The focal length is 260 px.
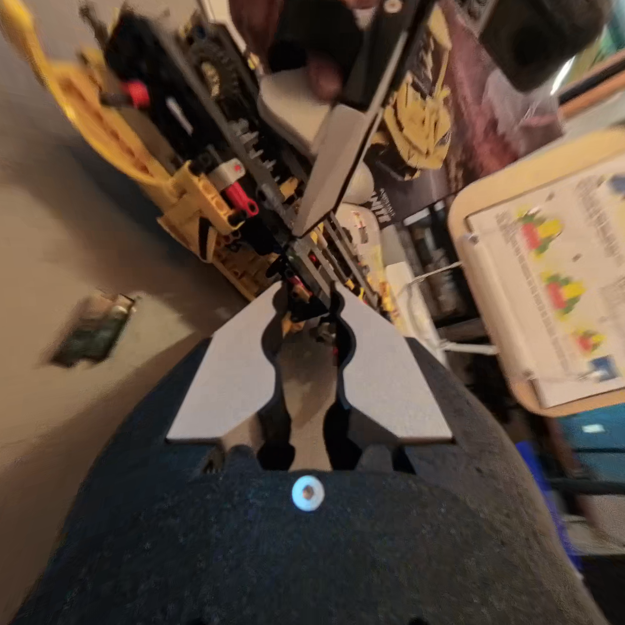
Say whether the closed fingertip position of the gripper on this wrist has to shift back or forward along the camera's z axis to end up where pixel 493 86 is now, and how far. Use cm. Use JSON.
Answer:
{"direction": "forward", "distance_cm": 18.6}

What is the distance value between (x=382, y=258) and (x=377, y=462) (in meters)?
0.439

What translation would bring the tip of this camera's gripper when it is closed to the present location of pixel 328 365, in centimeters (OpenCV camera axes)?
(1.6, 6.4, 9.3)

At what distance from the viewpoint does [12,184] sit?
11.0 centimetres

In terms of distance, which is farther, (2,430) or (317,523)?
(2,430)

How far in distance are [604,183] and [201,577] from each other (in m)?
0.526

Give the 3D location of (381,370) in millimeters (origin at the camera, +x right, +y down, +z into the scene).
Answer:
(21, 18, 81)

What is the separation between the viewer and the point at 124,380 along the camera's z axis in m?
0.121

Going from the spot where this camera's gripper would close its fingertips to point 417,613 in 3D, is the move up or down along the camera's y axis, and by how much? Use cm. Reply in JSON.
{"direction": "down", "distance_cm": 5.8}

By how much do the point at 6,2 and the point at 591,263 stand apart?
0.522 meters

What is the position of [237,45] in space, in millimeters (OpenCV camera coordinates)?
(-41, -147, 144)

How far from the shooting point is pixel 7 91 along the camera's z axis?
0.117 m

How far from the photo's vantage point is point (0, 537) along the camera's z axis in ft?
0.274

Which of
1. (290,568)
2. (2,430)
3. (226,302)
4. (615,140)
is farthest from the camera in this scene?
(615,140)

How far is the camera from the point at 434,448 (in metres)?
0.061

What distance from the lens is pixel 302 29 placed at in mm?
116

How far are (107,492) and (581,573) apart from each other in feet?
4.481

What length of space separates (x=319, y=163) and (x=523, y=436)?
7.468 feet

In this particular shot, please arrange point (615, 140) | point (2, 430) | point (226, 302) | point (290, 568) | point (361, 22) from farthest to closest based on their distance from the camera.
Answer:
point (615, 140), point (226, 302), point (361, 22), point (2, 430), point (290, 568)

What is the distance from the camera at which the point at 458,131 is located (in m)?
0.368

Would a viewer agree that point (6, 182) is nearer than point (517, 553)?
No

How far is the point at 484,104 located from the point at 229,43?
36.7cm

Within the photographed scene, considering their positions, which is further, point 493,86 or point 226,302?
point 493,86

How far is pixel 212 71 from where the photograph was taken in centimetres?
12.8

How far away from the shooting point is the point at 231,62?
5.44 inches

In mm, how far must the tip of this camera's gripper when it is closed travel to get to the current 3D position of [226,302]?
63

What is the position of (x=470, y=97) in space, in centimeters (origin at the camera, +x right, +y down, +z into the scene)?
(21.2, -28.8, 35.1)
